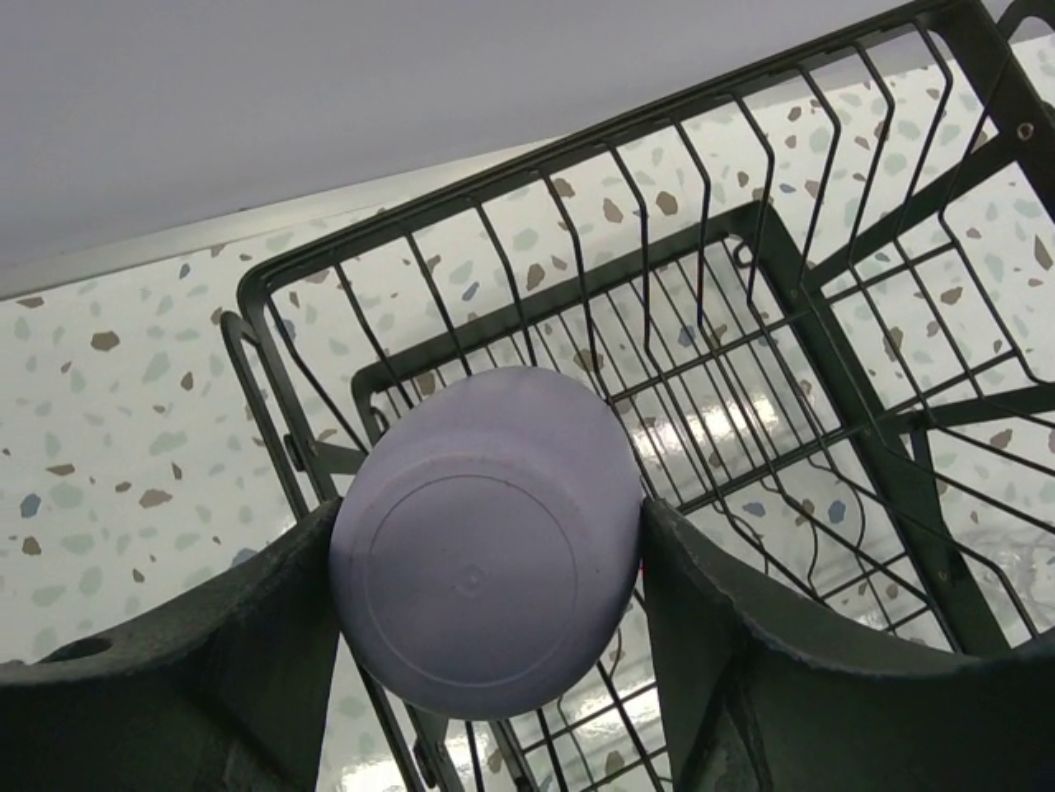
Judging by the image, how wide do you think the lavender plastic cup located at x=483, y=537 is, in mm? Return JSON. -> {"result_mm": 56}
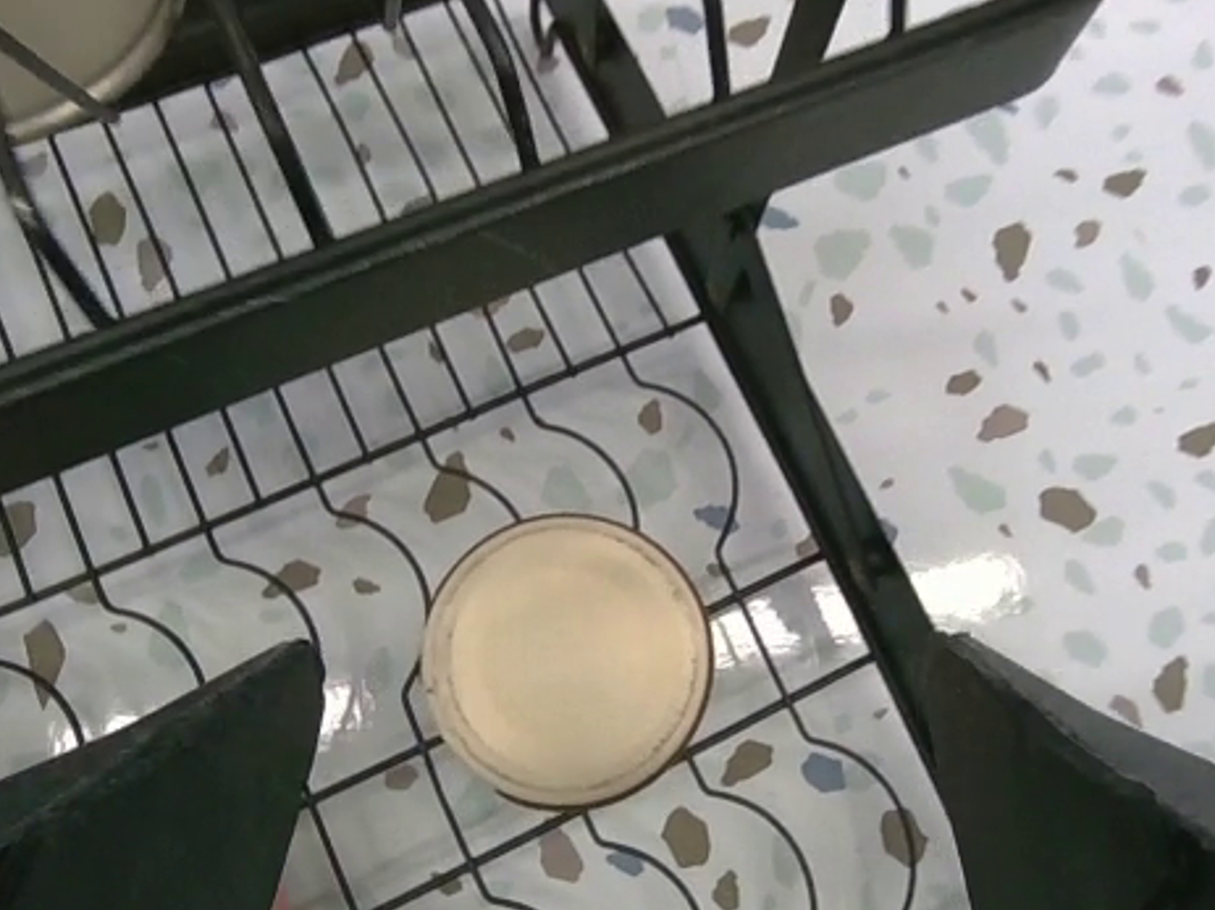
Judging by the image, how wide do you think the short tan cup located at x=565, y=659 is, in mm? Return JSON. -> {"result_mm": 64}
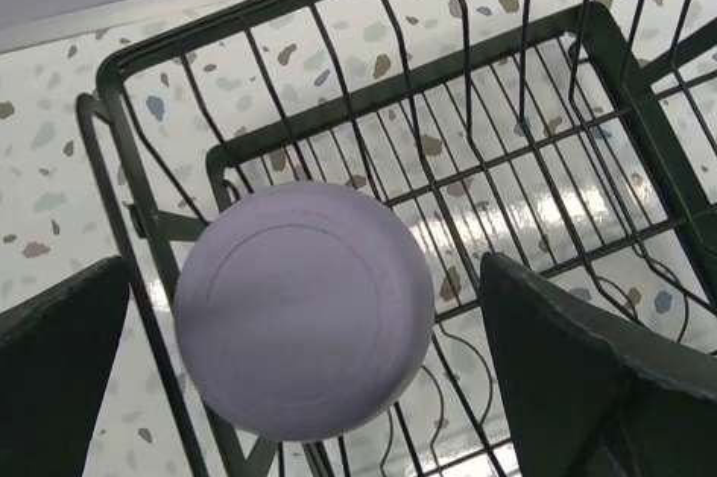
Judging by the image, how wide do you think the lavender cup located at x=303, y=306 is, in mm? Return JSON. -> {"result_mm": 56}
